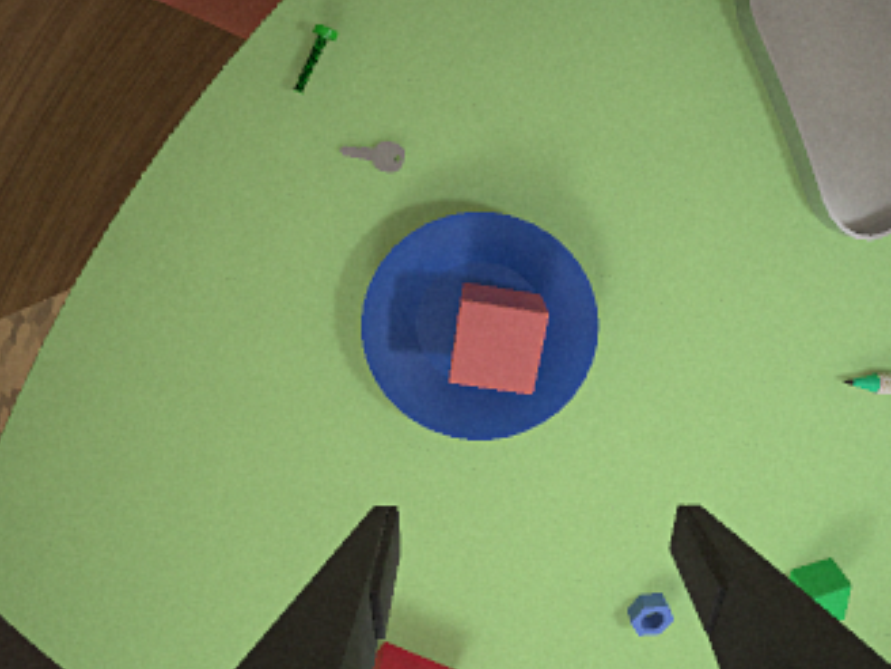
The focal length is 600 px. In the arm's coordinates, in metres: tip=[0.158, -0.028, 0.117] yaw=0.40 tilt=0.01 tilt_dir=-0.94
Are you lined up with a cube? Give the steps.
Cube: at (498, 338)
Where the gripper would land: (509, 340)
Offset right in the picture ~ -0.007 m
Offset up in the picture ~ 0.002 m
Picture right, in the arm's axes = (cos(yaw), sin(yaw)) = (cos(0.40), sin(0.40)) = (0.921, 0.389)
Picture up, in the arm's axes = (-sin(yaw), cos(yaw)) = (-0.389, 0.921)
Move = offset right * picture right + offset up * picture up = -0.007 * (0.921, 0.389) + 0.002 * (-0.389, 0.921) = (-0.007, -0.001) m
Goal = tip + move = (0.158, -0.028) + (-0.007, -0.001) = (0.151, -0.029) m
Length of the move = sqrt((-0.007)**2 + (-0.001)**2) = 0.007 m
Lined up (within 0.02 m)? 0.007 < 0.02, so yes
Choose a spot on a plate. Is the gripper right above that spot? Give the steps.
Plate: at (427, 314)
Where the gripper would land: (509, 340)
Offset right in the picture ~ -0.048 m
Offset up in the picture ~ 0.002 m
Picture right, in the arm's axes = (cos(yaw), sin(yaw)) = (cos(0.40), sin(0.40)) = (0.921, 0.389)
Picture up, in the arm's axes = (-sin(yaw), cos(yaw)) = (-0.389, 0.921)
Move = offset right * picture right + offset up * picture up = -0.048 * (0.921, 0.389) + 0.002 * (-0.389, 0.921) = (-0.045, -0.017) m
Goal = tip + move = (0.158, -0.028) + (-0.045, -0.017) = (0.113, -0.045) m
Length of the move = sqrt((-0.045)**2 + (-0.017)**2) = 0.048 m
Lined up (within 0.02 m)? 0.048 >= 0.02, so no
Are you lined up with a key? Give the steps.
Key: at (378, 156)
Where the gripper would land: (509, 340)
Offset right in the picture ~ -0.078 m
Offset up in the picture ~ 0.098 m
Picture right, in the arm's axes = (cos(yaw), sin(yaw)) = (cos(0.40), sin(0.40)) = (0.921, 0.389)
Picture up, in the arm's axes = (-sin(yaw), cos(yaw)) = (-0.389, 0.921)
Move = offset right * picture right + offset up * picture up = -0.078 * (0.921, 0.389) + 0.098 * (-0.389, 0.921) = (-0.110, 0.060) m
Goal = tip + move = (0.158, -0.028) + (-0.110, 0.060) = (0.048, 0.032) m
Length of the move = sqrt((-0.110)**2 + 0.060**2) = 0.125 m
Lined up (within 0.02 m)? 0.125 >= 0.02, so no
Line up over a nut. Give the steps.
Nut: at (653, 621)
Where the gripper would land: (509, 340)
Offset right in the picture ~ 0.131 m
Offset up in the picture ~ -0.251 m
Picture right, in the arm's axes = (cos(yaw), sin(yaw)) = (cos(0.40), sin(0.40)) = (0.921, 0.389)
Picture up, in the arm's axes = (-sin(yaw), cos(yaw)) = (-0.389, 0.921)
Move = offset right * picture right + offset up * picture up = 0.131 * (0.921, 0.389) + (-0.251) * (-0.389, 0.921) = (0.218, -0.180) m
Goal = tip + move = (0.158, -0.028) + (0.218, -0.180) = (0.376, -0.208) m
Length of the move = sqrt(0.218**2 + (-0.180)**2) = 0.283 m
Lined up before moving (within 0.02 m)? 0.283 >= 0.02, so no
